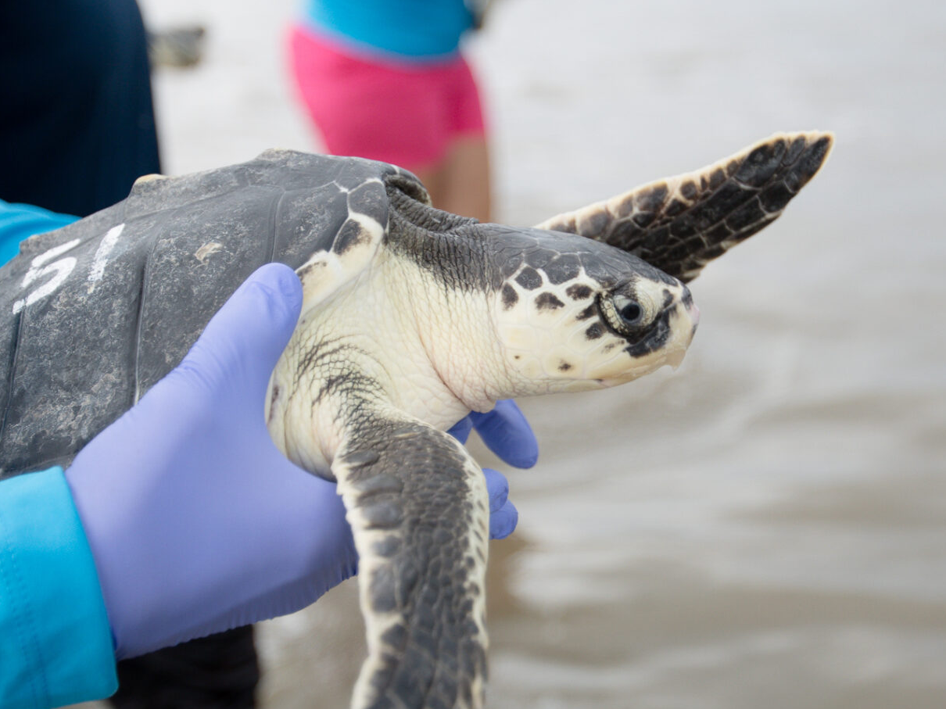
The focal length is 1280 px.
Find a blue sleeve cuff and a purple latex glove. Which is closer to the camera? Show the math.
Blue sleeve cuff: pixel (48, 586), depth: about 35.8 cm
Purple latex glove: pixel (219, 488), depth: about 40.9 cm
Comparison: 35.8 < 40.9
Answer: blue sleeve cuff
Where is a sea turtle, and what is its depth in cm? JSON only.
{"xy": [329, 391], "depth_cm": 50.8}
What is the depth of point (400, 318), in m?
0.535
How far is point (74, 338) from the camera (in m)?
0.455
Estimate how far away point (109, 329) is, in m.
0.456
